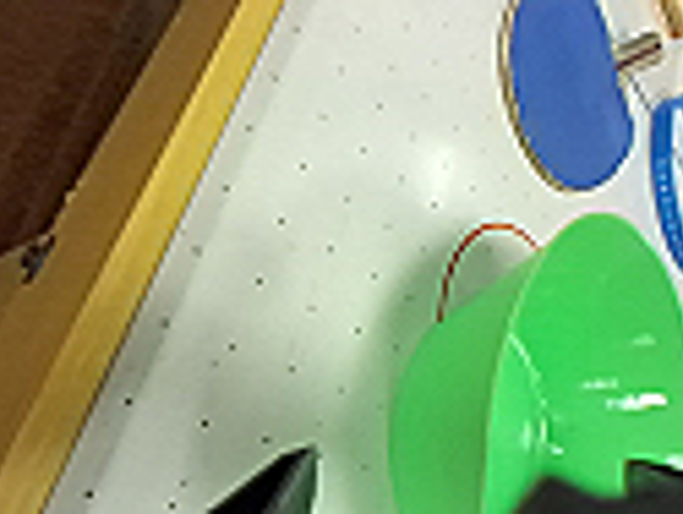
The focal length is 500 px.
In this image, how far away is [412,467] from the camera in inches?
7.07

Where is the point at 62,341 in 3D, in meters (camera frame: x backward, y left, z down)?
(-0.133, 0.071, 0.022)

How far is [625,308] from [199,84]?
0.232 meters

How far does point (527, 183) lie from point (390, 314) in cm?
15.2

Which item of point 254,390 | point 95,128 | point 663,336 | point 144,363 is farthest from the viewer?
point 95,128

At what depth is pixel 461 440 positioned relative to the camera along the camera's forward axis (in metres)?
0.155

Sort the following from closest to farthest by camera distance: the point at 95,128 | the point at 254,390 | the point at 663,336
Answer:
the point at 254,390, the point at 663,336, the point at 95,128

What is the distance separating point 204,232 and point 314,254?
0.044 meters

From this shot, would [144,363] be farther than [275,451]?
No

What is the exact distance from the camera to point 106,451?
0.148 metres

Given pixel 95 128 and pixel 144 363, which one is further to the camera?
pixel 95 128

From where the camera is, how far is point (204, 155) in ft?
0.515

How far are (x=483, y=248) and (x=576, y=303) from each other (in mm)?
57

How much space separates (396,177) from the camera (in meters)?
0.232

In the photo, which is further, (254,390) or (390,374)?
(390,374)

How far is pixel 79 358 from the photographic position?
131 millimetres

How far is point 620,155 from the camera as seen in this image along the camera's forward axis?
397 millimetres

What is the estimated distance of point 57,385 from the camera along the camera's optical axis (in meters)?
0.128

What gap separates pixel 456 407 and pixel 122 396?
0.103 metres

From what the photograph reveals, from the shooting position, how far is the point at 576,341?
0.877ft

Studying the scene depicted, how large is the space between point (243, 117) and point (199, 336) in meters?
0.080

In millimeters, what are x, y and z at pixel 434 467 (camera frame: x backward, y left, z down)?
(-166, -32, 72)

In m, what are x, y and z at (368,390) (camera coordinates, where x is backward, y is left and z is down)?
(-0.207, -0.012, 0.056)
